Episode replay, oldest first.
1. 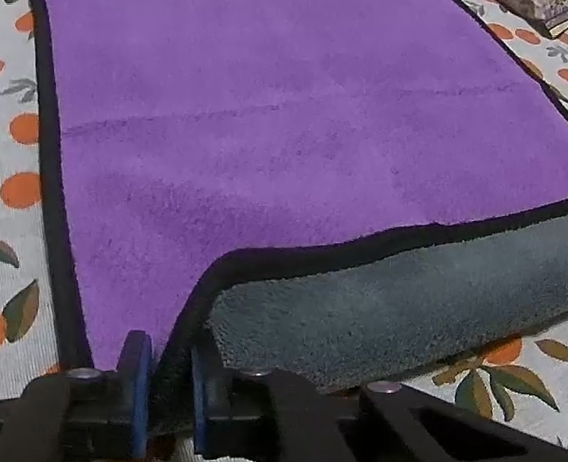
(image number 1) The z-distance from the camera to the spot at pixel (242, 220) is 22.8 cm.
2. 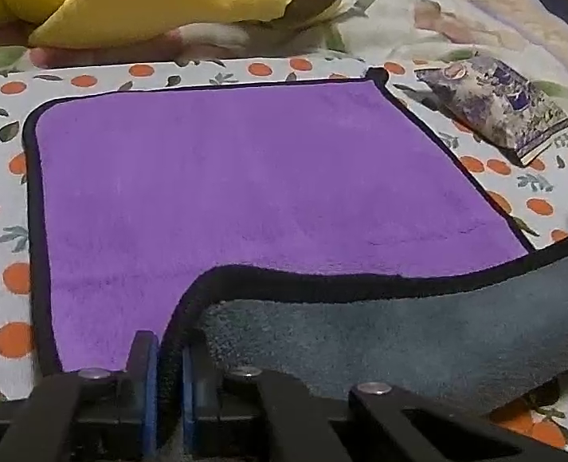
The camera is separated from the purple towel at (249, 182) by 36.2 cm.
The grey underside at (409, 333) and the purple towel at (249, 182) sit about 18.2 cm from each other.
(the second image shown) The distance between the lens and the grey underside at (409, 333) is 20.5 cm.
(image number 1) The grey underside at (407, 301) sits 19.9 cm from the camera.
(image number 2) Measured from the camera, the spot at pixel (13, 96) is 41.1 cm away.
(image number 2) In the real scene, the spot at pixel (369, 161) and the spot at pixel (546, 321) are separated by 19.5 cm, point to point.
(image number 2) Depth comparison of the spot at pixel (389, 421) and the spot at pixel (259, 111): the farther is the spot at pixel (259, 111).
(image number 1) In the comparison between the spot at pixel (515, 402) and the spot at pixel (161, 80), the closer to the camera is the spot at pixel (515, 402).
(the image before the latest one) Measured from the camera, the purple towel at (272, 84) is 29.4 cm away.
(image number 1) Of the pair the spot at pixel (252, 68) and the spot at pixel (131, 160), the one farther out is the spot at pixel (252, 68).
